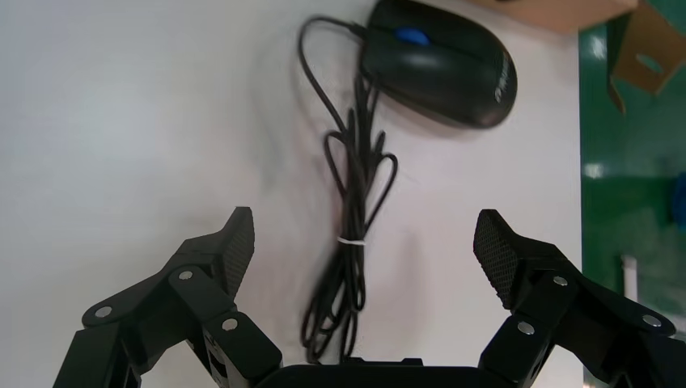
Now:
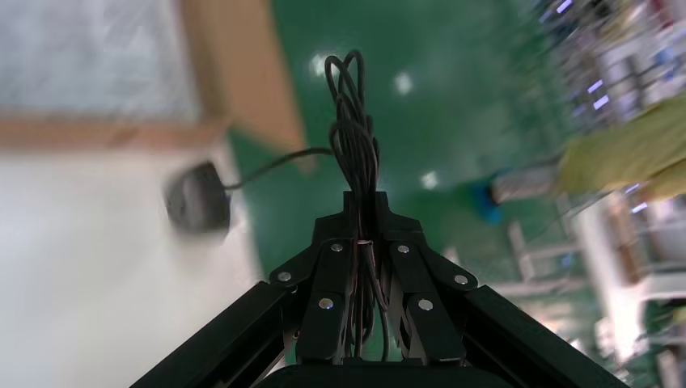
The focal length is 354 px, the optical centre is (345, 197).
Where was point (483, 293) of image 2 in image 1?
on the gripper
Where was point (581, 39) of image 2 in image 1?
out of view
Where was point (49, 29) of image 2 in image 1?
out of view
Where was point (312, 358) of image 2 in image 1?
on the gripper
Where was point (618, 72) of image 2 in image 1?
out of view
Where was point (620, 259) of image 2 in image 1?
out of view
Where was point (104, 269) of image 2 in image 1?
[451, 155]
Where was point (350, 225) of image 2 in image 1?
on the gripper
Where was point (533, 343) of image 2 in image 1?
on the gripper
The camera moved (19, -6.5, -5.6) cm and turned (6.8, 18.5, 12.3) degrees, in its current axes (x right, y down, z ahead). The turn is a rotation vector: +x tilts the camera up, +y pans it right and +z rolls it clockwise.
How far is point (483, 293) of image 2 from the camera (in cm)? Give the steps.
In image 1: it moves with the camera, so can't triangulate
Estimated depth ≈ 9.4 cm
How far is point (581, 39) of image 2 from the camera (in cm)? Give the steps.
In image 1: out of view, so can't triangulate
Estimated depth ≈ 362.5 cm
